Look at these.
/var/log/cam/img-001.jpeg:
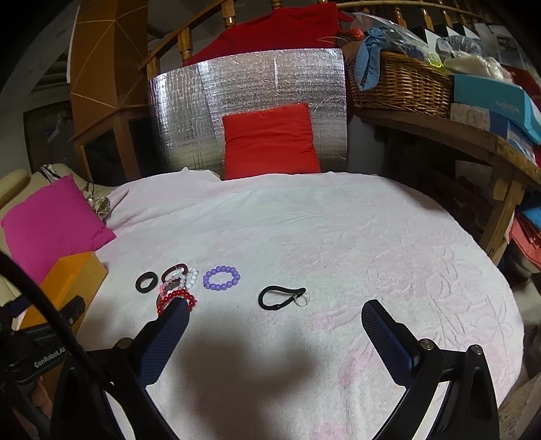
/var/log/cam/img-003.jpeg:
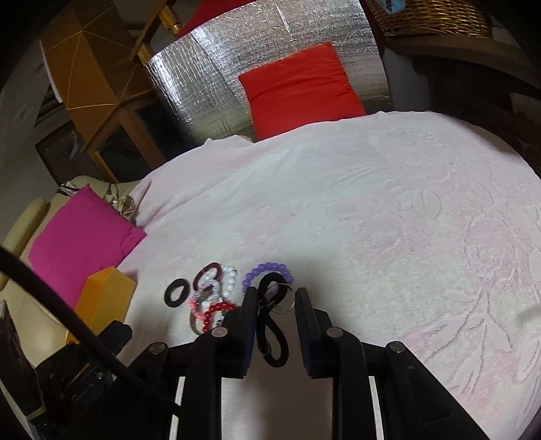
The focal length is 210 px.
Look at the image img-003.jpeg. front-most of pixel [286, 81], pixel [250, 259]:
pixel [250, 259]
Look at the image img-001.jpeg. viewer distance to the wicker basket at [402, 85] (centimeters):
43
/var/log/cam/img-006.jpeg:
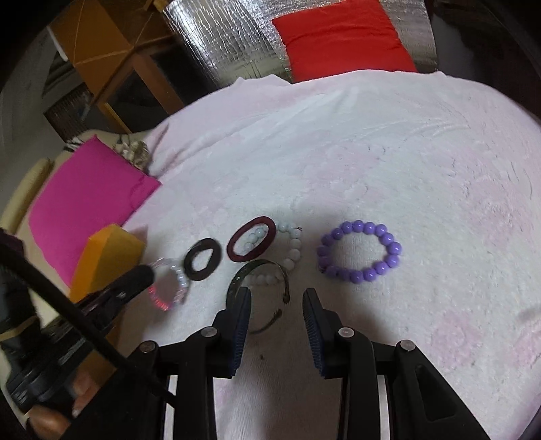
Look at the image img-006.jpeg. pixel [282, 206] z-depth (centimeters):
20
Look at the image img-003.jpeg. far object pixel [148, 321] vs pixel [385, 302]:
pixel [148, 321]
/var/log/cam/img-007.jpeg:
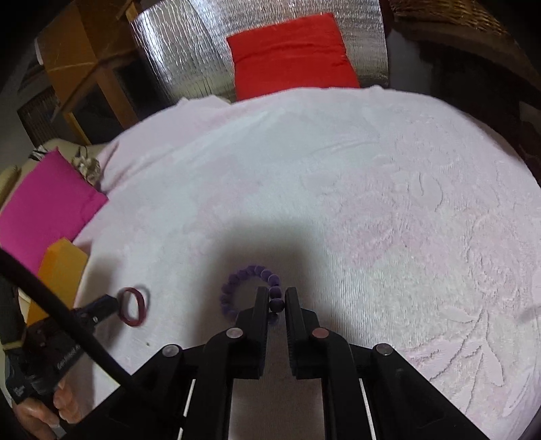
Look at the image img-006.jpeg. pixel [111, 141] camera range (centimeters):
61
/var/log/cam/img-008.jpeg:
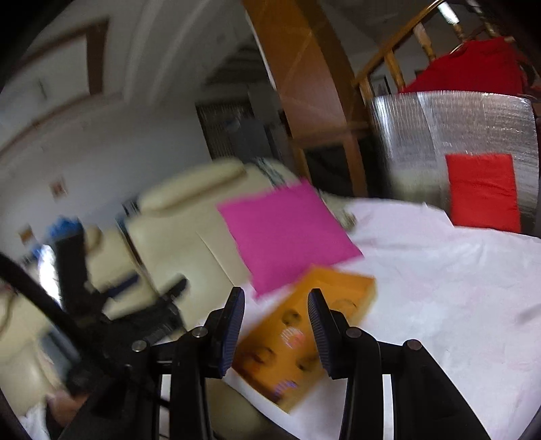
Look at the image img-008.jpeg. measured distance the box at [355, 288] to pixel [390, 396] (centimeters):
31
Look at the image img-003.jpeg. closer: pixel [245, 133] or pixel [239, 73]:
pixel [239, 73]
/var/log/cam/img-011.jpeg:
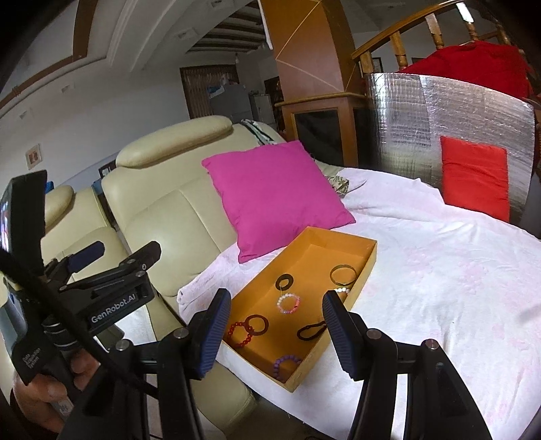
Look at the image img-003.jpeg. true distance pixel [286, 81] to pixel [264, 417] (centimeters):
87
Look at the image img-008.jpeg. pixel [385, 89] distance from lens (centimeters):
299
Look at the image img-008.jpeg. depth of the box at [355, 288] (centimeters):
52
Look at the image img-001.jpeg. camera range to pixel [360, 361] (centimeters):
19
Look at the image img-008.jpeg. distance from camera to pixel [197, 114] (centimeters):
384
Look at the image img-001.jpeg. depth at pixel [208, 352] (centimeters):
22
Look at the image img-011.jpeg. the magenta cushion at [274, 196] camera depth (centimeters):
59
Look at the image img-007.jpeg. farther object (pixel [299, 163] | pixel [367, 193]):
pixel [299, 163]
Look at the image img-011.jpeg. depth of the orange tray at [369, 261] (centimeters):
40
